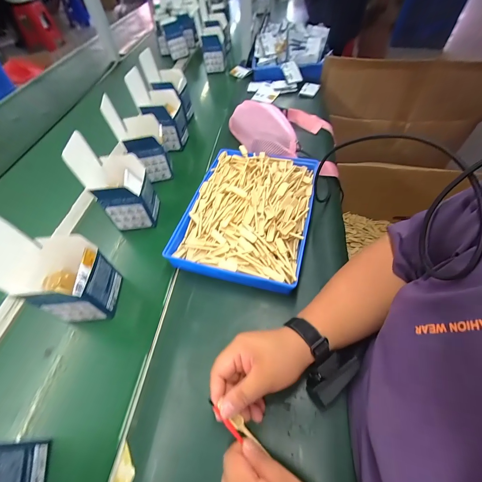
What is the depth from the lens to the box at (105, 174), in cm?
48.2
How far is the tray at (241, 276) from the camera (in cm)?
49.6
